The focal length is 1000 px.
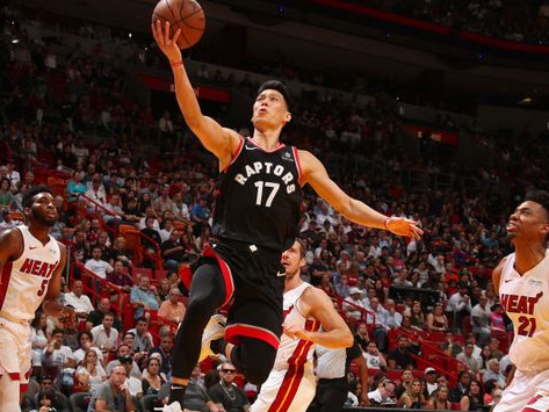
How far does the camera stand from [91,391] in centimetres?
1201

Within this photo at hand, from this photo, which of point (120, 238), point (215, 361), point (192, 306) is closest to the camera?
point (192, 306)

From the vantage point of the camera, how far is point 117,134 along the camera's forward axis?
957 inches

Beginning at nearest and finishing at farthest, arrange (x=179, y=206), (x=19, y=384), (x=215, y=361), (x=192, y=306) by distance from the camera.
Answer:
(x=192, y=306), (x=19, y=384), (x=215, y=361), (x=179, y=206)

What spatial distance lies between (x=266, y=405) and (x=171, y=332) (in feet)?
19.0

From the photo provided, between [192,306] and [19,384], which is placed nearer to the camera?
[192,306]

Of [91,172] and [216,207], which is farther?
[91,172]

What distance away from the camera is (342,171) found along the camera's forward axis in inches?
1126

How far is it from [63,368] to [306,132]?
18.3 meters

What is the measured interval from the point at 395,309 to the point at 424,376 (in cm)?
352

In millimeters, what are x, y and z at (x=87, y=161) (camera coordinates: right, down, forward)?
(-3913, -923, 20783)

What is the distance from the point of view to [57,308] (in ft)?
26.7

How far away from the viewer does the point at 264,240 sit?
234 inches

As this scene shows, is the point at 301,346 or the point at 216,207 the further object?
the point at 301,346

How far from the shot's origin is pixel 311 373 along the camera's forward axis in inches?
314

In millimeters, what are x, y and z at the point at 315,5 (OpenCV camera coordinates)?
(1290, -6381, 31727)

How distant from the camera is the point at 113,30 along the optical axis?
1202 inches

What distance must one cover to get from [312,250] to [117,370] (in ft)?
32.4

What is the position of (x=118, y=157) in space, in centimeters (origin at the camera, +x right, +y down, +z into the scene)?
(-347, -109, 2217)

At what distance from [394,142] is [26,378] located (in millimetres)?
25205

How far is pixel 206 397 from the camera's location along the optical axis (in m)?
12.0

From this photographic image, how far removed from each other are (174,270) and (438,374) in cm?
472

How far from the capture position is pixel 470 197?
31054mm
